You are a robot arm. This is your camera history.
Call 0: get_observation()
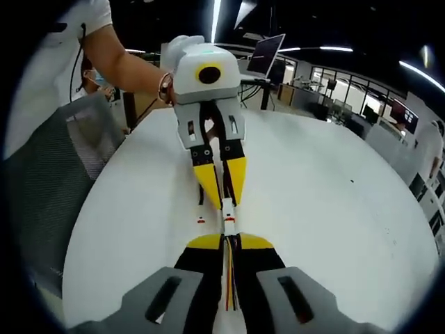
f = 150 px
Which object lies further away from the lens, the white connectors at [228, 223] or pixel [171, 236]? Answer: pixel [171, 236]
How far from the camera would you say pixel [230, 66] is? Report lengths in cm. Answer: 12.3 centimeters
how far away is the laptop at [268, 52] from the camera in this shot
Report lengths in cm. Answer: 50.8 centimeters
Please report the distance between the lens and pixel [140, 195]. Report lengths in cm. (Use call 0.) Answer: 20.2 centimeters
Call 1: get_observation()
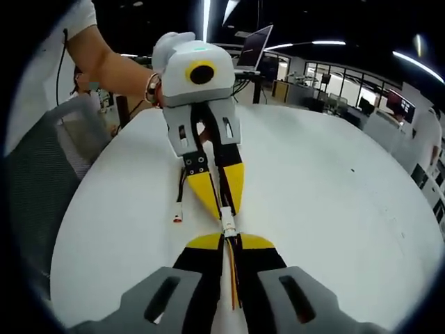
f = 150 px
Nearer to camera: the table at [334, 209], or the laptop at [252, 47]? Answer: the table
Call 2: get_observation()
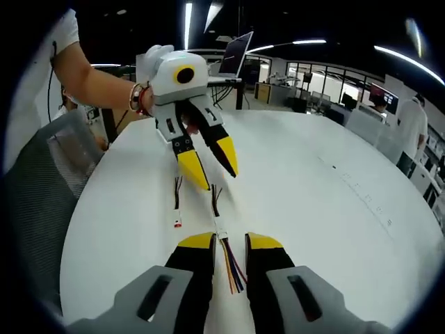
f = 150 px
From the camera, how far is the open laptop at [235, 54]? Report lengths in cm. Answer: 55.7 centimeters
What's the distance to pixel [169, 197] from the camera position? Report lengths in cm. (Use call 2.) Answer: 21.4 centimeters
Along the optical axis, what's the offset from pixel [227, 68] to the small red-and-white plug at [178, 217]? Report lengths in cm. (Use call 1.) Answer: 4.4 centimeters
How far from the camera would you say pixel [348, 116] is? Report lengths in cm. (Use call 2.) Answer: 284.9 centimeters
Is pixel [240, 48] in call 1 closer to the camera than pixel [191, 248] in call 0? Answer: no
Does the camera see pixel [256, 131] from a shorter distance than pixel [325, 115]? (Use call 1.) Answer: yes
